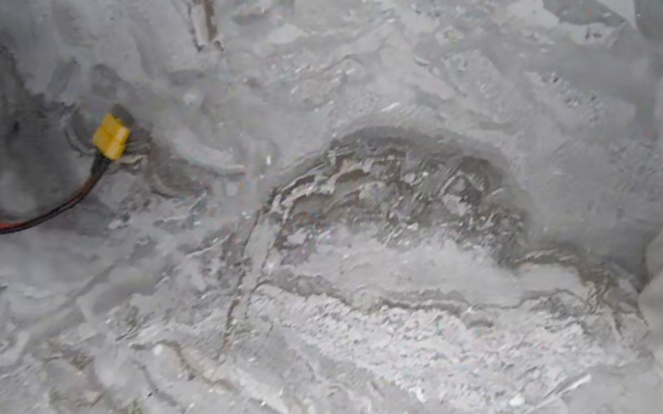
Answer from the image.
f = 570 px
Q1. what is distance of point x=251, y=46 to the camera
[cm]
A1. Depth: 29.2 centimeters.

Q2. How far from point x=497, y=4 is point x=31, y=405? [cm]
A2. It's about 28.1 centimeters.

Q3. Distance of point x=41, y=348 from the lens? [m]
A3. The depth is 0.288 meters.

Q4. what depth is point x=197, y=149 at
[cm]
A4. The camera is 28.8 centimeters from point x=197, y=149.

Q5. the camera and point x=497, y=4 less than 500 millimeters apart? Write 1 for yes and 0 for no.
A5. 1

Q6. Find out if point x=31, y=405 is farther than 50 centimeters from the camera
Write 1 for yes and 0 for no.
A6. 0

